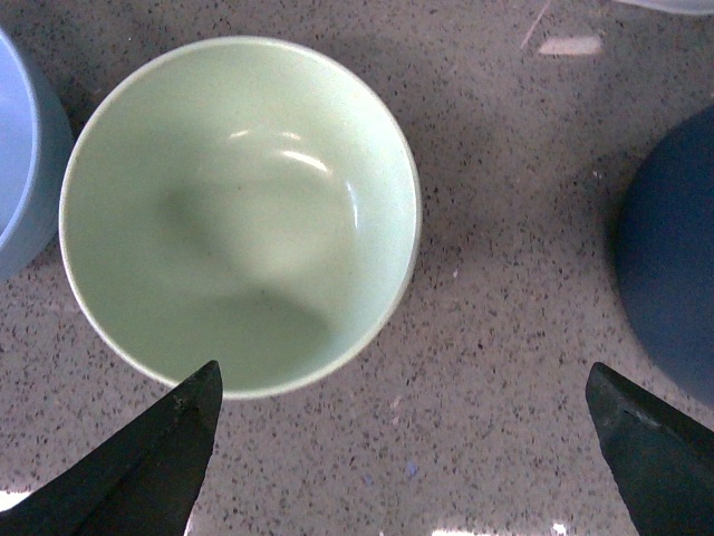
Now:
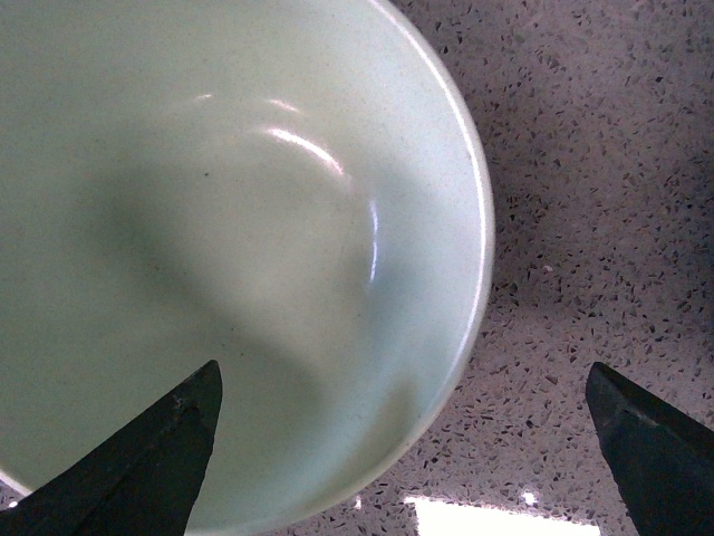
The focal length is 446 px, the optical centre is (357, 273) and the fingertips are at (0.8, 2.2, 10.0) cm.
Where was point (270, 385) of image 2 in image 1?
[292, 325]
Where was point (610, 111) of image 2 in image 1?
[512, 123]
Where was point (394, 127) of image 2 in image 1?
[360, 141]
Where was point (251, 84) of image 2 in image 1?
[268, 124]
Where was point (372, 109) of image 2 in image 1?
[346, 134]
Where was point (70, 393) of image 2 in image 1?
[161, 330]
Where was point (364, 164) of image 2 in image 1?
[345, 171]
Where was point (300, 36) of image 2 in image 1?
[298, 91]
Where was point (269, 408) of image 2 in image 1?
[292, 336]
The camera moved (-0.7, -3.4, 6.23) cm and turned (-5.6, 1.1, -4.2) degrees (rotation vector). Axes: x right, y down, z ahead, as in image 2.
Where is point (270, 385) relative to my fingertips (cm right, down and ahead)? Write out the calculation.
Match in image 1: (292, 325)
Lens distortion: small
Corrected for the turn = (292, 325) rotated by (5.6, -1.1, 4.2) degrees = (282, 276)
Parallax in y = 276 - 385 = -109 px
Pixels from centre = 276 - 273 = 3 px
Depth = (focal length * move down - pixels from centre * move ahead) / parallax = (446 * (-3.4) - 3 * 6.23) / (-109) = (-1516.4 - 18.69) / (-109) = -1535.09 / (-109) = 14.1 cm
Right of the camera = (x - centre x) * depth / focal length = (270 - 357) * 14.1 / 446 = -2.8 cm
Down from the camera = (y - centre y) * depth / focal length = (385 - 273) * 14.1 / 446 = 3.5 cm
From the fingertips = (right, down, depth) - fingertips = (-2.8, 3.5, 14.1) - (0.8, 2.2, 10.0) = (-3.6, 1.3, 4.1) cm
Is that point where the fingertips would close? no
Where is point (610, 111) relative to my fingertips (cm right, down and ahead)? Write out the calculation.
Match in image 1: (512, 123)
Lens distortion: small
Corrected for the turn = (512, 123) rotated by (5.6, -1.1, 4.2) degrees = (521, 86)
Parallax in x = 521 - 610 = -89 px
Pixels from centre = 521 - 357 = 164 px
Depth = (focal length * move right - pixels from centre * move ahead) / parallax = (446 * (-0.7) - 164 * 6.23) / (-89) = (-312.2 - 1021.72) / (-89) = -1333.92 / (-89) = 15.0 cm
Right of the camera: about 8.7 cm
Down from the camera: about -5.5 cm
From the fingertips = (right, down, depth) - fingertips = (8.7, -5.5, 15.0) - (0.8, 2.2, 10.0) = (7.9, -7.7, 5.0) cm
Is that point where the fingertips would close? no
